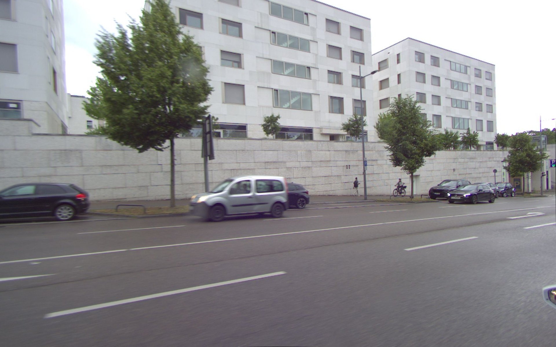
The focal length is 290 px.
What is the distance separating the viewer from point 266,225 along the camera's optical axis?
9.44m

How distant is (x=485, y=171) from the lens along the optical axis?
42.8 m

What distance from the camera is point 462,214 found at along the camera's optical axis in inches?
488

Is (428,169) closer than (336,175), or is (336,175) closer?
(336,175)

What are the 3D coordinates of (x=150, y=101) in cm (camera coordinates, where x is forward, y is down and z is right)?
(1209, -302, -550)

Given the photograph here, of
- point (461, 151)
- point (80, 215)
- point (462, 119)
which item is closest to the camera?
point (80, 215)

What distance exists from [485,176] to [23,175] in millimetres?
52469

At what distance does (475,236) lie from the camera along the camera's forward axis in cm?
762

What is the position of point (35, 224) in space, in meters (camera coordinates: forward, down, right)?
(9.85, 1.61, -8.45)

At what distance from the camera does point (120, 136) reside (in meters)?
12.5

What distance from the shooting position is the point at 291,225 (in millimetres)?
9732

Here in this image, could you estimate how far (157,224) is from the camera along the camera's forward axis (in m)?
9.93

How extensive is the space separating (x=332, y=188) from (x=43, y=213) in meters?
21.8

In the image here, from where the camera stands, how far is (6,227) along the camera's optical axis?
9.22 m

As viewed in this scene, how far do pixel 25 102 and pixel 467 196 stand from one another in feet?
105

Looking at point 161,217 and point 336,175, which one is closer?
point 161,217

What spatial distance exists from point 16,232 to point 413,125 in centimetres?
2375

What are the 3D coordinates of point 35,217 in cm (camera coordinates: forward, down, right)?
(1124, 160, -963)

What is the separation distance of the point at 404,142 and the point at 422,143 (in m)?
1.22

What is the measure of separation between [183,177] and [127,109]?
963cm

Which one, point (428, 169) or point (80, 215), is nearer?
point (80, 215)

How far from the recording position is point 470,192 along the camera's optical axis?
68.9ft

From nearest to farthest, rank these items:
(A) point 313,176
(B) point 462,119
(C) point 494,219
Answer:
(C) point 494,219, (A) point 313,176, (B) point 462,119
